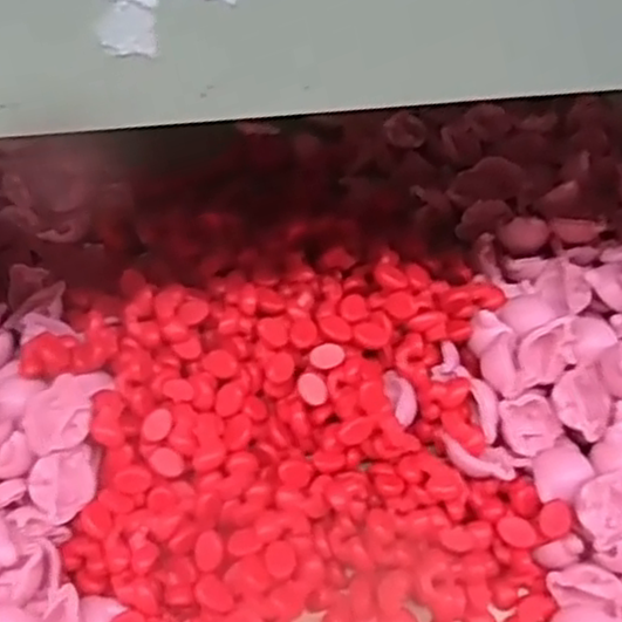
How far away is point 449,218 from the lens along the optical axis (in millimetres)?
503

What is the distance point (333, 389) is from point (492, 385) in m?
0.075

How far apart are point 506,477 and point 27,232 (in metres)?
0.309

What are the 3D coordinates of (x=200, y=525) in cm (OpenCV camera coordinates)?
(-5.0, 9.6, 36.6)

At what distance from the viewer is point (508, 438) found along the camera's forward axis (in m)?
0.401

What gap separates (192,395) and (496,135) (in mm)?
297

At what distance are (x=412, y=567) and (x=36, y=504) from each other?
169 mm

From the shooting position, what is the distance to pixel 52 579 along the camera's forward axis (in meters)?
0.346

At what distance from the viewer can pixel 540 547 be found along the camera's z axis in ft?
1.270

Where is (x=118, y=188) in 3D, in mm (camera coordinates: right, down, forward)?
(-120, -76, 499)

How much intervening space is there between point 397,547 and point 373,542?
11 millimetres

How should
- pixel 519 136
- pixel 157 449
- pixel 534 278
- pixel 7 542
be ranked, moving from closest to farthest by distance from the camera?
pixel 7 542 → pixel 157 449 → pixel 534 278 → pixel 519 136

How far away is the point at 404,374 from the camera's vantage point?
1.341 ft

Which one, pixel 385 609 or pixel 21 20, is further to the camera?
pixel 385 609

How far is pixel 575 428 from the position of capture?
405mm

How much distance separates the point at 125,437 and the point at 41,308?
94 mm

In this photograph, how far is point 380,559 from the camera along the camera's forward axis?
37.8 cm

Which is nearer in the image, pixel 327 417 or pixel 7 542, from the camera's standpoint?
pixel 7 542

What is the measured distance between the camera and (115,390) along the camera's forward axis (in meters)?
0.374

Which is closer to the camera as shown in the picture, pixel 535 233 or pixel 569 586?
pixel 569 586

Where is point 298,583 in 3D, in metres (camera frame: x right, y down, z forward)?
(-0.006, 0.120, 0.362)

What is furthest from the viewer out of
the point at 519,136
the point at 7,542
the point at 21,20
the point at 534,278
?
the point at 519,136

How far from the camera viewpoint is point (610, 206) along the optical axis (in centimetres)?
49.6
